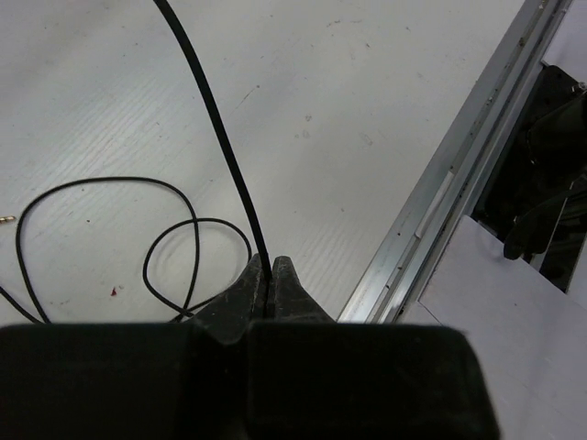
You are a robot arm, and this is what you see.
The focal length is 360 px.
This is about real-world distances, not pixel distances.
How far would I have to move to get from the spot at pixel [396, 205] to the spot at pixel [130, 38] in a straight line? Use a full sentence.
The real-world distance between the spot at pixel [396, 205] and the spot at pixel [130, 38] is approximately 24.9 cm.
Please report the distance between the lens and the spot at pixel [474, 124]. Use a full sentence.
The spot at pixel [474, 124] appears at a camera distance of 34.7 cm.
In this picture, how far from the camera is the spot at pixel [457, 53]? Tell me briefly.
The spot at pixel [457, 53] sits 35.2 cm from the camera.
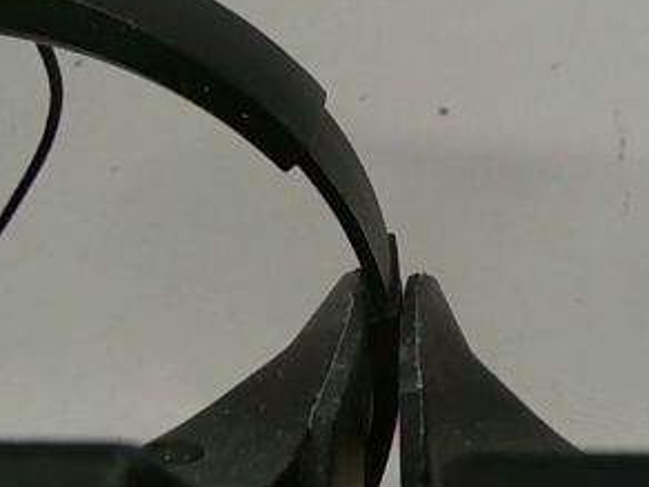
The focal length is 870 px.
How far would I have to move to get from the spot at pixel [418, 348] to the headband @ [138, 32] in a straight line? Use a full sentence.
The real-world distance between the spot at pixel [418, 348] and the headband @ [138, 32] is approximately 5.2 cm.
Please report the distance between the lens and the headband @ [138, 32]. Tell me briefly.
The headband @ [138, 32] appears at a camera distance of 11.0 cm.
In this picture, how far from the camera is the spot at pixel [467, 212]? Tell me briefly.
The spot at pixel [467, 212] sits 50.4 cm from the camera.
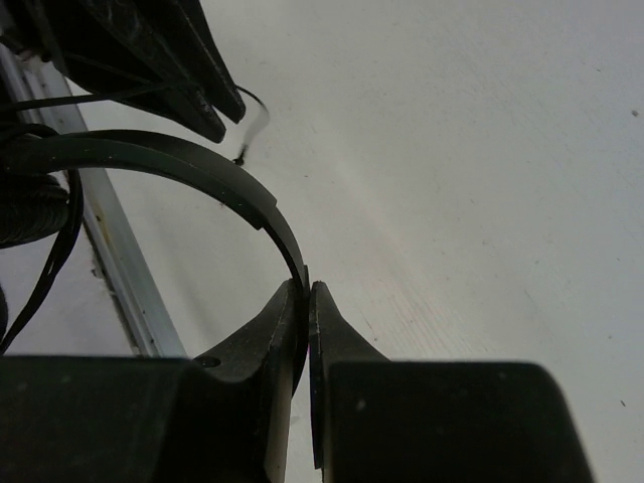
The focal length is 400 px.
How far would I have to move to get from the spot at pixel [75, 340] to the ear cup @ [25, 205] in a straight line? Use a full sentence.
The real-world distance between the spot at pixel [75, 340] and the ear cup @ [25, 205] is approximately 29.5 cm.
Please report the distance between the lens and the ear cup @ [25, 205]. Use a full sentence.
The ear cup @ [25, 205] appears at a camera distance of 12.6 cm.
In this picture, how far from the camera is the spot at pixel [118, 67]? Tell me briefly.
The spot at pixel [118, 67] sits 19.2 cm from the camera.
